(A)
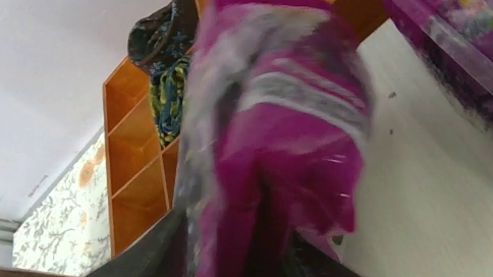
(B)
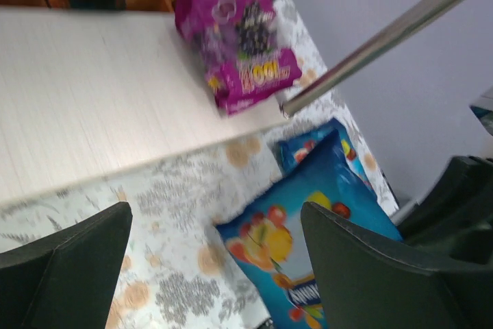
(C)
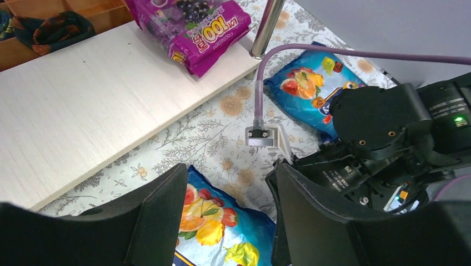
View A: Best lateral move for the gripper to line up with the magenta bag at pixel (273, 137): right.
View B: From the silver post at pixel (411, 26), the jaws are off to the left as seen in the photo.
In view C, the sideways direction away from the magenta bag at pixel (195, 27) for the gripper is right.
